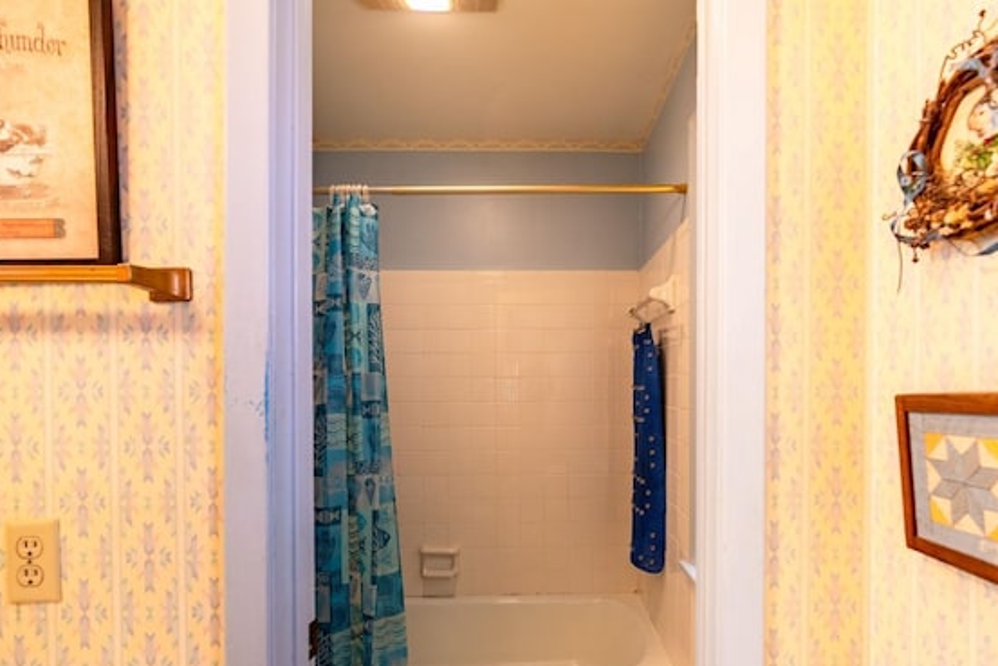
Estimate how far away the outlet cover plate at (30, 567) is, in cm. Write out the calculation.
Edge pixels: (32, 521), (34, 603)
Physical size: about 11.7 cm
Apparent size = sqrt((34 - 32)^2 + (603 - 521)^2) = 82 px
Focal length: about 610 px
Depth = focal length * physical size / apparent size = 610 * 11.7 / 82 = 87.0 cm
